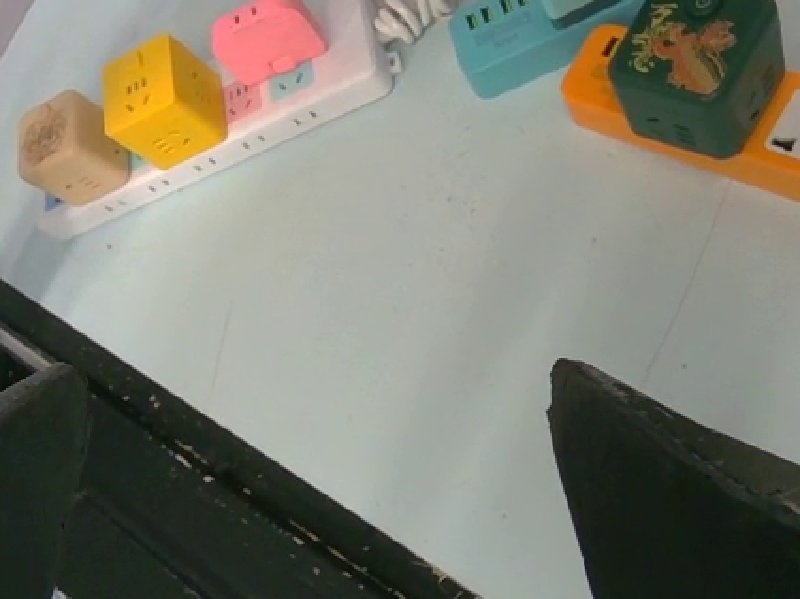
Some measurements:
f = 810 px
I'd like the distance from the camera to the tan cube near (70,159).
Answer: about 55.3 centimetres
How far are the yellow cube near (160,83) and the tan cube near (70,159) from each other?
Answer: about 8.7 centimetres
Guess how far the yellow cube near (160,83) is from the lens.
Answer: about 52.2 centimetres
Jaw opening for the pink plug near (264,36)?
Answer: about 6.8 centimetres
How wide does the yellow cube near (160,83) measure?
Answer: about 8.7 centimetres
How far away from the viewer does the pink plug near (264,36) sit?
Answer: about 51.7 centimetres
